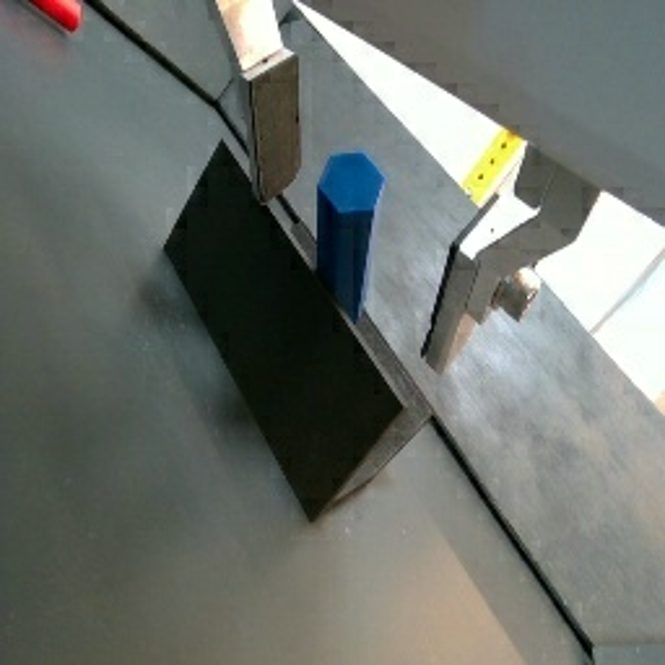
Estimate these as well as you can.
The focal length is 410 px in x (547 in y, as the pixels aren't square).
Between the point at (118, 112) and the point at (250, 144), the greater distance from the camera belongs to the point at (118, 112).
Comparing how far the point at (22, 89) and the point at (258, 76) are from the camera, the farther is the point at (22, 89).
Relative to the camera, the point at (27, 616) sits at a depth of 2.9 inches.
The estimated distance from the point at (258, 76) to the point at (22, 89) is 5.0 inches.
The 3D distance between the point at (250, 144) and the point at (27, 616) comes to 4.7 inches.
